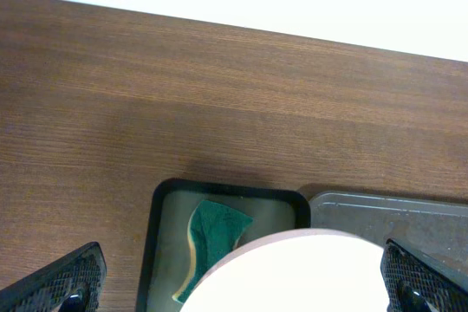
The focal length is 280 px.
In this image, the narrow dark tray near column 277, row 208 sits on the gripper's right.
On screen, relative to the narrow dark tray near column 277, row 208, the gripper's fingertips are lower.
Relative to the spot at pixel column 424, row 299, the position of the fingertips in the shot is higher.
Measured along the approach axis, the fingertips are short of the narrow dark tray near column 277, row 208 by 235 mm.
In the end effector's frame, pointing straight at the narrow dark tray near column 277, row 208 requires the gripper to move down.
